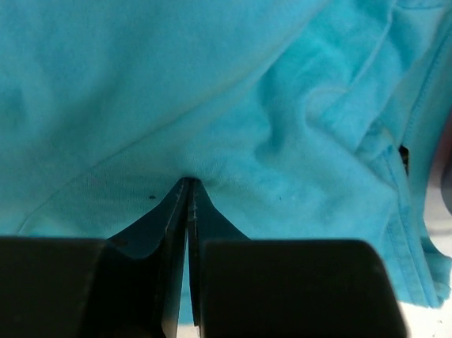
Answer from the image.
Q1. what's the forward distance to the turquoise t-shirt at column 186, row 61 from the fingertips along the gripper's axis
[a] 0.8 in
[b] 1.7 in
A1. a

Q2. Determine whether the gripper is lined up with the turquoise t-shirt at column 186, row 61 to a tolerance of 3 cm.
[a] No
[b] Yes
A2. a

